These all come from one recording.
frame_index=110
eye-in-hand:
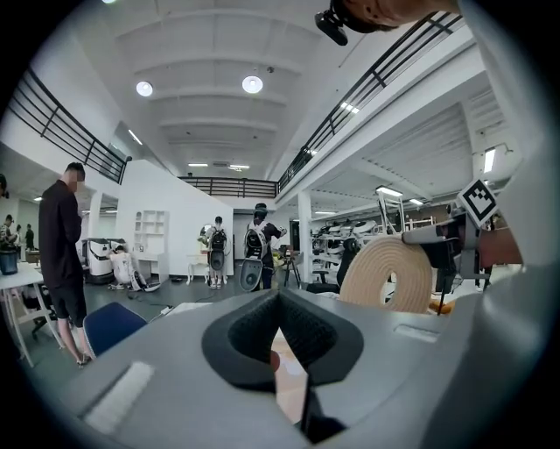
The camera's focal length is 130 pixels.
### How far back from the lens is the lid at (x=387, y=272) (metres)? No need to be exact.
0.2

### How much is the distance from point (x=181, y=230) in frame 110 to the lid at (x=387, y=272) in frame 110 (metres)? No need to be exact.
4.1

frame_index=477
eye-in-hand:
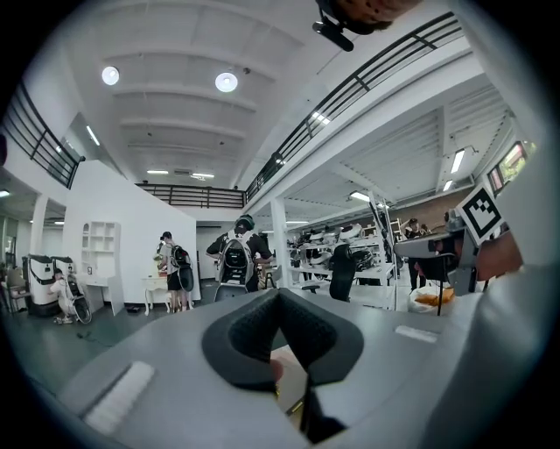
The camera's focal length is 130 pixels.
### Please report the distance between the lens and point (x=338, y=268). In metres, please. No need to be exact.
1.5

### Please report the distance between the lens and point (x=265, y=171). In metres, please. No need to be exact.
4.0

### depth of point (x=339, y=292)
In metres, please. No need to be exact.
1.3

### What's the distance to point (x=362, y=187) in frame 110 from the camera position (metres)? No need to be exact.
3.7

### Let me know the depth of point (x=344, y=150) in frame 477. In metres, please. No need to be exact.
1.6

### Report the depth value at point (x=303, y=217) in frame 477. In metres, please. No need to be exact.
6.3

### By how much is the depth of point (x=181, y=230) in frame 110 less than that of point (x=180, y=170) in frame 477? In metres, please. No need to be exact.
2.9

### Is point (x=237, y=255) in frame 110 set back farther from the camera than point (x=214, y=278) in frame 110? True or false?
True.

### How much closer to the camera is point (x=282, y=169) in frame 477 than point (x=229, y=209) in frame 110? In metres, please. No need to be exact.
1.1

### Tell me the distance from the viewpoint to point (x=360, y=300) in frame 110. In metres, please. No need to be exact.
0.2

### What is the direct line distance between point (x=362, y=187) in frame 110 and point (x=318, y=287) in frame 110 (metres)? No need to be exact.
3.6

